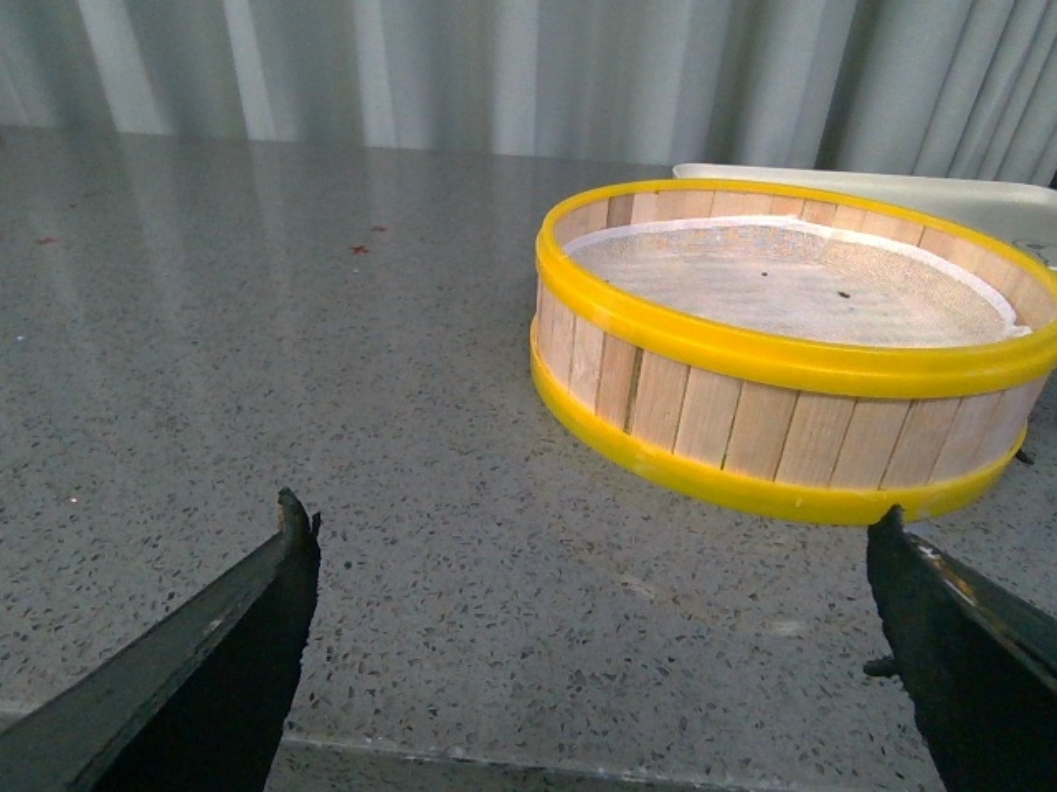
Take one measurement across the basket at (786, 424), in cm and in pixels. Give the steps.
Real size ≈ 18.1 cm
Opposite edges: (537, 310), (1039, 394)
Apparent size = √((1039 - 537)² + (394 - 310)²) = 509 px
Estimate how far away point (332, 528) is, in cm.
21.5
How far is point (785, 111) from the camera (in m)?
0.69
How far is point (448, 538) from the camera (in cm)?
21.3
